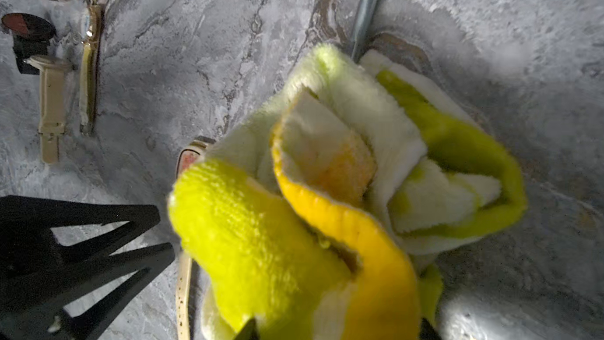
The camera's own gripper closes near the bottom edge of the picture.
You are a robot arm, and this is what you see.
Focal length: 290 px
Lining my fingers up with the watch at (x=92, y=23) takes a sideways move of 23.0 centimetres to the left.
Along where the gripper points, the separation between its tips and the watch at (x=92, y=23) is 23.6 centimetres.
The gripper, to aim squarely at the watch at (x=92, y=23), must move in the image up.
